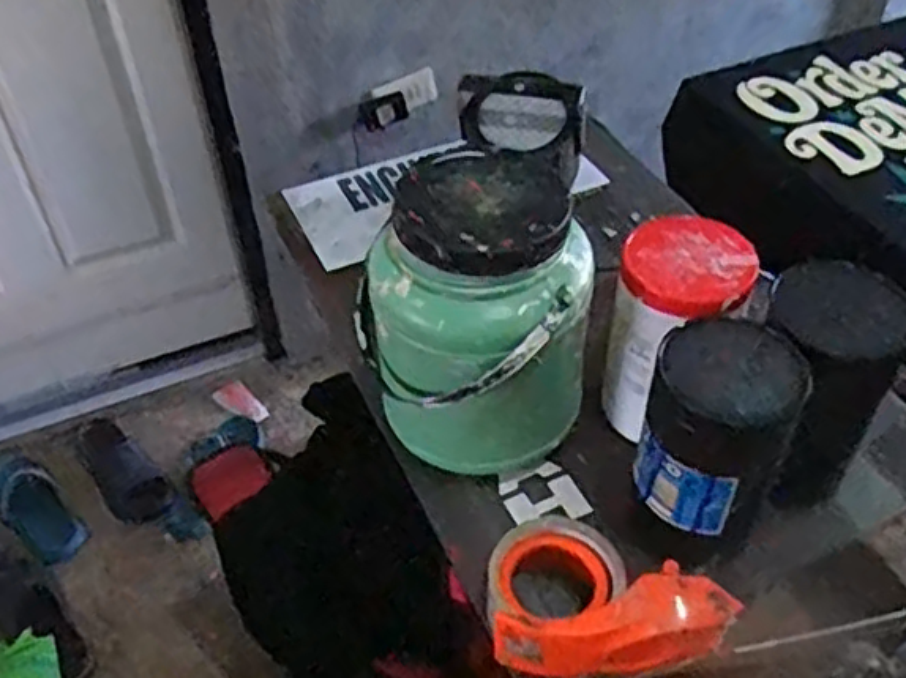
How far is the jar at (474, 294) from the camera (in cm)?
66.9
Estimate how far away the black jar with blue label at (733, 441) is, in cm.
61.3
